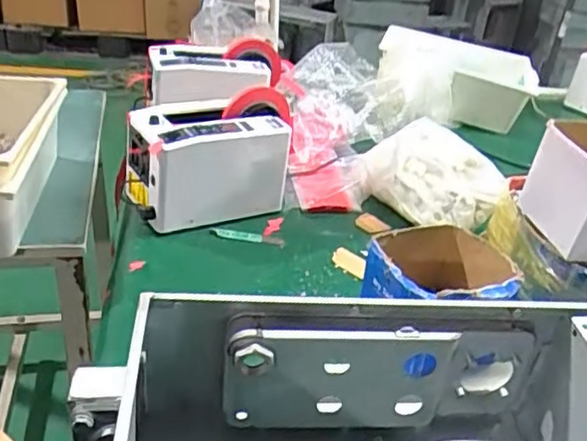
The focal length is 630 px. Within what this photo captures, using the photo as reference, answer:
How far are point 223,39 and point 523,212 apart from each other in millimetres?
895

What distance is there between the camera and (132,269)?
83.4 centimetres

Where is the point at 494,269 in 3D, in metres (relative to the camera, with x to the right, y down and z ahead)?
(0.253, 0.062, 0.787)

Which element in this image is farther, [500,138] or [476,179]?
[500,138]

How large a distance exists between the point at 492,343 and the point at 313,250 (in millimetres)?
460

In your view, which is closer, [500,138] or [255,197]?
[255,197]

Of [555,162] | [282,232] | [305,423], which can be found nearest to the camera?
[305,423]

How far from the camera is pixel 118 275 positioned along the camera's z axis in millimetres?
872

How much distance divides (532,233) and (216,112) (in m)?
0.50

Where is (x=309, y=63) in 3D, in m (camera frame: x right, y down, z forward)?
(0.035, -0.332, 1.340)

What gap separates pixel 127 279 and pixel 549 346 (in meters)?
0.53

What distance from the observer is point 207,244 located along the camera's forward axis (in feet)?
2.93

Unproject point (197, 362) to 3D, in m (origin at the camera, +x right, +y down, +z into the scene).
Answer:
(-0.084, 0.124, 0.548)

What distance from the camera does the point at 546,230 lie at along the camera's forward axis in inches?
29.48

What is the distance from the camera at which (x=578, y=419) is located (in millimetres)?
510

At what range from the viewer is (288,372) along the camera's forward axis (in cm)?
49.5

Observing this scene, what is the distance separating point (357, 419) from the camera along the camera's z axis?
21.11 inches

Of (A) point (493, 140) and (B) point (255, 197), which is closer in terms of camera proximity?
(B) point (255, 197)

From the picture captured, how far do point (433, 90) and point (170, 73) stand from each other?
0.50 metres

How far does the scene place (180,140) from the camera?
0.85 m

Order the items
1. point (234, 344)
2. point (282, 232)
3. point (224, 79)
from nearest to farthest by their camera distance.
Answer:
point (234, 344)
point (282, 232)
point (224, 79)

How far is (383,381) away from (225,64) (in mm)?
791

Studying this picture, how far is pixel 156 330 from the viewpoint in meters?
0.51
